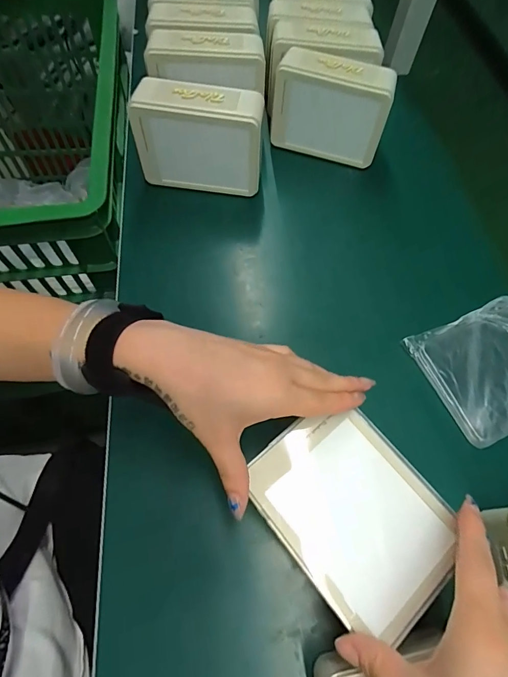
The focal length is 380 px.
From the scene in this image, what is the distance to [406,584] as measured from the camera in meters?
0.258

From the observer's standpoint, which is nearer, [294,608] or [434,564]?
[434,564]

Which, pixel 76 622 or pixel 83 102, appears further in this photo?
pixel 83 102

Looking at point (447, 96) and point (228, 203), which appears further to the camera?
point (447, 96)

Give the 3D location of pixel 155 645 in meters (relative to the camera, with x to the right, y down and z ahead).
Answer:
(-0.069, 0.216, 0.287)

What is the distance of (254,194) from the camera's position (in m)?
0.452

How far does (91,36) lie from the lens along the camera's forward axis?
2.272ft

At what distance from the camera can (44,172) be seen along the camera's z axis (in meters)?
0.808

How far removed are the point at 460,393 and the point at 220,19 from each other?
0.506 metres

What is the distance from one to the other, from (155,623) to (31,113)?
0.901 m

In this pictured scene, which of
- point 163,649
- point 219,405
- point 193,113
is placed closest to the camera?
point 219,405

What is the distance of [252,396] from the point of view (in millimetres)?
244

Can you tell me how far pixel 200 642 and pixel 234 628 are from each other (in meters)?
0.025

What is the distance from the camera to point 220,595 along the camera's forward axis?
302 mm

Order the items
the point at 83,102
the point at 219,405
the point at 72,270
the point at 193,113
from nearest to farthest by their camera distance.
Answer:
1. the point at 219,405
2. the point at 193,113
3. the point at 72,270
4. the point at 83,102

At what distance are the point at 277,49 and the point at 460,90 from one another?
2.083 ft

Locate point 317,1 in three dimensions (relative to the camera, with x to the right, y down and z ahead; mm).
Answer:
(80, -426, 451)

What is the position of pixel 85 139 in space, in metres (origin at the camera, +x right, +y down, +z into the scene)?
(-0.357, -0.425, 0.801)

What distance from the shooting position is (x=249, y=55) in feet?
1.350

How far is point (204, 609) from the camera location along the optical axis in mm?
298

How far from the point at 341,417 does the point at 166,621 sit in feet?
0.642

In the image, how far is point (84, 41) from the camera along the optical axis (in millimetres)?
717

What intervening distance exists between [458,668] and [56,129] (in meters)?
0.983
